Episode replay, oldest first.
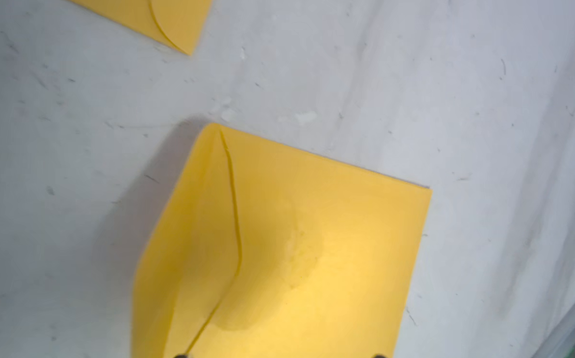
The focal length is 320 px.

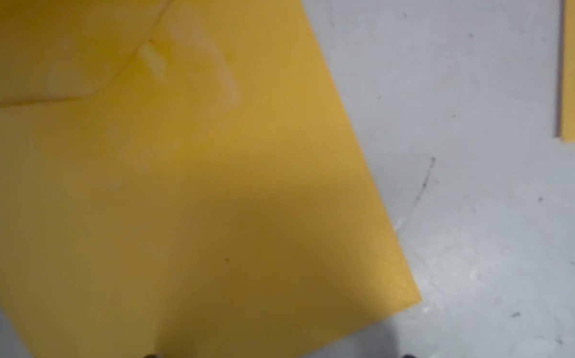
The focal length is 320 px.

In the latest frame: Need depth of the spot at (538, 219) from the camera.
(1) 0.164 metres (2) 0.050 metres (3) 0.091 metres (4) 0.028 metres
3
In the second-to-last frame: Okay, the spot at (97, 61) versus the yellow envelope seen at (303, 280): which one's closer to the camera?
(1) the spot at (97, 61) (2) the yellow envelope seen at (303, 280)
1
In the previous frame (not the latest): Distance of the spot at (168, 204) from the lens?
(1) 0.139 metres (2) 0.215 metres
1
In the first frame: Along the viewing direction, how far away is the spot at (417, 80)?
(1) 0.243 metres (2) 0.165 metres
2
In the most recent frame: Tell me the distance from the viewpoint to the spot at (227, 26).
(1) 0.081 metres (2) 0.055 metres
1
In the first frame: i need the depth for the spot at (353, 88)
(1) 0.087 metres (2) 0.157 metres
2
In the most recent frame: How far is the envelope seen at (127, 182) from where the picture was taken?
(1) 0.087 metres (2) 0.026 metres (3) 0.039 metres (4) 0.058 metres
1
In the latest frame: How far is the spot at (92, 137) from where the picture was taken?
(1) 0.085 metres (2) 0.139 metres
1
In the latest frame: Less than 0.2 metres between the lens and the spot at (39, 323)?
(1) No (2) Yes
2
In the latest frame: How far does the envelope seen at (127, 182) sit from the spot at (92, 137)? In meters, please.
0.014 metres.
